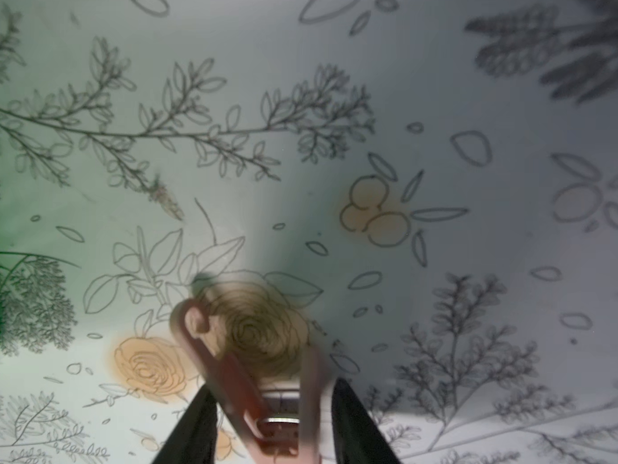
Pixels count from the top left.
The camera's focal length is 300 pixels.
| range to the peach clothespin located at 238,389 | 9.3 centimetres |
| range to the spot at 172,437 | 6.9 centimetres |
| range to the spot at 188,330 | 8.6 centimetres |
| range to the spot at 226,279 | 8.4 centimetres |
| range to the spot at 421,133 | 6.6 centimetres |
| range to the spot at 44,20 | 5.9 centimetres |
